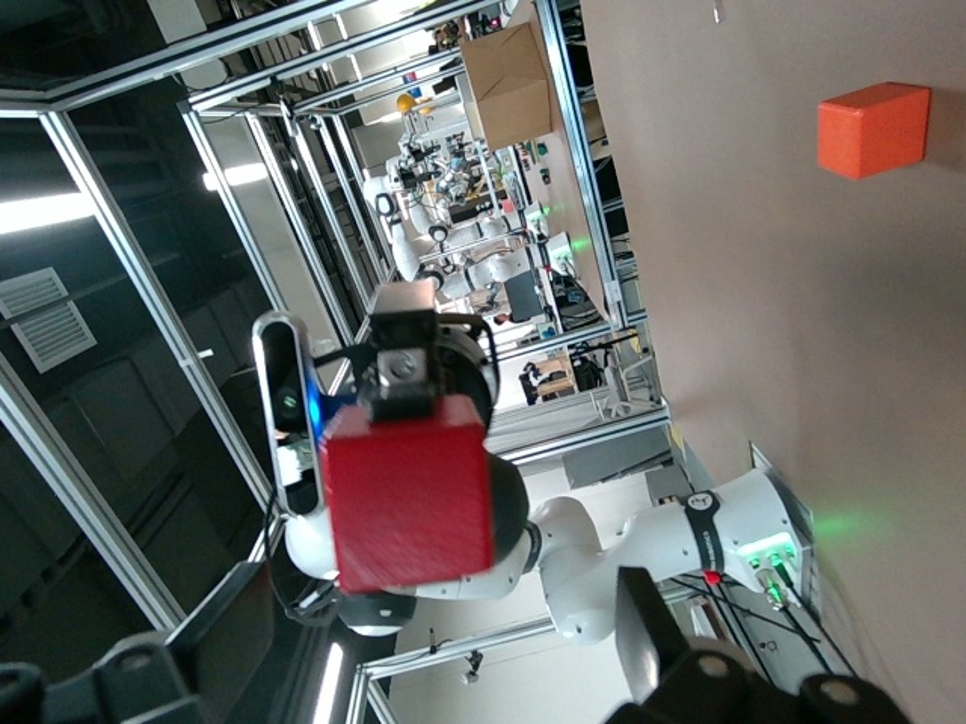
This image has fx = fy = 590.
A crop window starts centred on the image; to move it farther from the orange cube at (870, 127), should it slide left or right? left
Turn the picture a full 360 degrees. Is the orange cube at (870, 127) now to the right or left of the red block at (408, 481)? right
